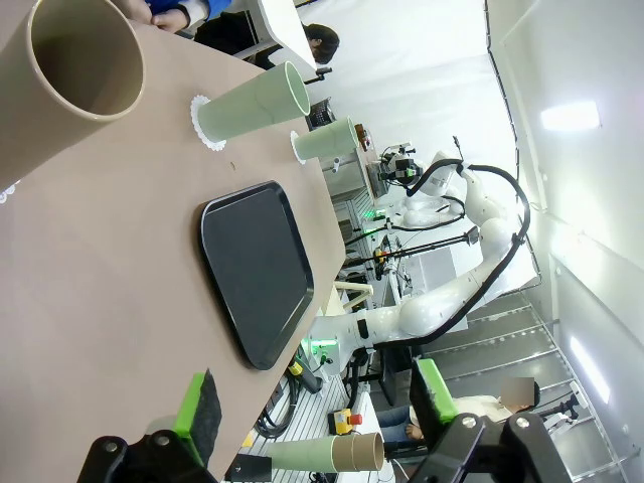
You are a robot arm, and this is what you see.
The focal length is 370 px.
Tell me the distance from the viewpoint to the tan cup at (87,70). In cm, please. 18.4 cm.
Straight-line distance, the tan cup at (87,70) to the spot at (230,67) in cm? 54.2 cm.
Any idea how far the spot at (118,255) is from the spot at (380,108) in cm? 293.1 cm.
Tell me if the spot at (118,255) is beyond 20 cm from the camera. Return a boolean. True
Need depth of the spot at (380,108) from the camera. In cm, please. 291.5 cm.
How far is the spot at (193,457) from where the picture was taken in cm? 8.2 cm.
